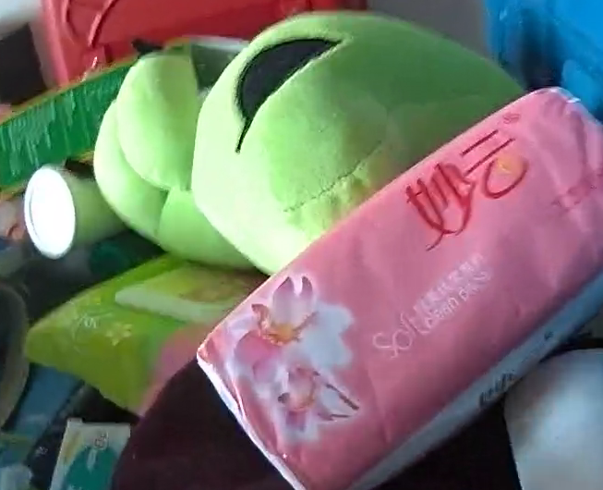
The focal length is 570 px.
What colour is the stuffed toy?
Light green
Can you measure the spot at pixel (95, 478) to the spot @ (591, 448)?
17 centimetres
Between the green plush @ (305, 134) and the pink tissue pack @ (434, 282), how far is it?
6 centimetres
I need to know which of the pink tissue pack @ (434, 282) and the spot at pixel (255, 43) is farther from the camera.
the spot at pixel (255, 43)
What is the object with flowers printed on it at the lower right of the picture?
A pack of tissues
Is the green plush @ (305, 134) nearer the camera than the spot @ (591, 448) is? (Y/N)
N
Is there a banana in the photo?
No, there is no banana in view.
